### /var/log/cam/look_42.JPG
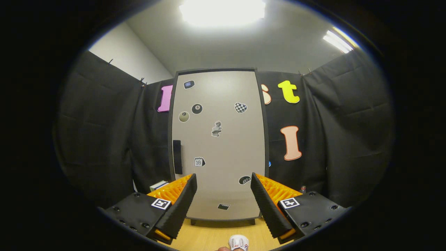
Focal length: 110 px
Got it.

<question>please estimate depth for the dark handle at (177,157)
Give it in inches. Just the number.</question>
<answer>14.6</answer>
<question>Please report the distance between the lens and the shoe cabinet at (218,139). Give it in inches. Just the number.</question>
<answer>15.8</answer>
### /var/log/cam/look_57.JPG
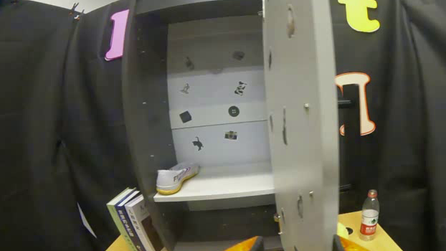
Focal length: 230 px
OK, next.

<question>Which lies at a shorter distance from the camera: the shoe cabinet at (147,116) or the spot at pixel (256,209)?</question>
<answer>shoe cabinet at (147,116)</answer>
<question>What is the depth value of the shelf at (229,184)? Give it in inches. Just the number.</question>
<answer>24.3</answer>
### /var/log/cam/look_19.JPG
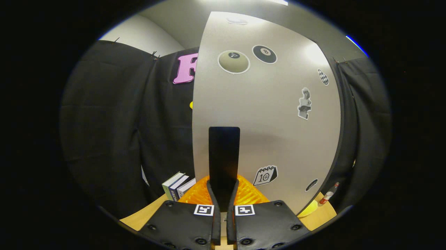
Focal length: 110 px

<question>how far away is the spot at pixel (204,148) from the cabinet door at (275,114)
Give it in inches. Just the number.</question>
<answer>4.4</answer>
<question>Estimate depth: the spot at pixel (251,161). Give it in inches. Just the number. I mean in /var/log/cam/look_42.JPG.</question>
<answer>15.3</answer>
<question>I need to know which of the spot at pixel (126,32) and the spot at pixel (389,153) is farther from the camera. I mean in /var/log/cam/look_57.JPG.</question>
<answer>spot at pixel (389,153)</answer>
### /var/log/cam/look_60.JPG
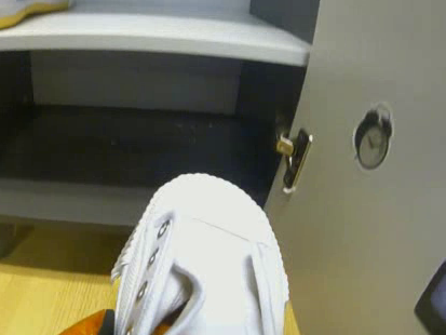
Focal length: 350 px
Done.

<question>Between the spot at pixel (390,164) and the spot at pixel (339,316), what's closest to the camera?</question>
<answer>spot at pixel (390,164)</answer>
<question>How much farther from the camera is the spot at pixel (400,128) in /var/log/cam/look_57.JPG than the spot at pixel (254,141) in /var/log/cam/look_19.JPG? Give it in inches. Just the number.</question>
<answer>25.9</answer>
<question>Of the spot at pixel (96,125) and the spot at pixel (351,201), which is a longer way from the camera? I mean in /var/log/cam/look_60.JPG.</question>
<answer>spot at pixel (96,125)</answer>
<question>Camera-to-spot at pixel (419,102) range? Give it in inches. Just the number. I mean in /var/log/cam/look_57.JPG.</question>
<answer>30.1</answer>
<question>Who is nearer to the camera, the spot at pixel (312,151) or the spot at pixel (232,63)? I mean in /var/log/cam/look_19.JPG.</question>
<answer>spot at pixel (232,63)</answer>
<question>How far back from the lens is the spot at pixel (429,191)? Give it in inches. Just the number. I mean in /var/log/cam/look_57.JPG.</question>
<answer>28.2</answer>
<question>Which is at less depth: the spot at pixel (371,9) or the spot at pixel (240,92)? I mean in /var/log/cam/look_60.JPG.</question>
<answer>spot at pixel (371,9)</answer>
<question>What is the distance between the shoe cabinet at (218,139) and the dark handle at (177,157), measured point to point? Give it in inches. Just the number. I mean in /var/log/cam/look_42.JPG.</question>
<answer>6.6</answer>
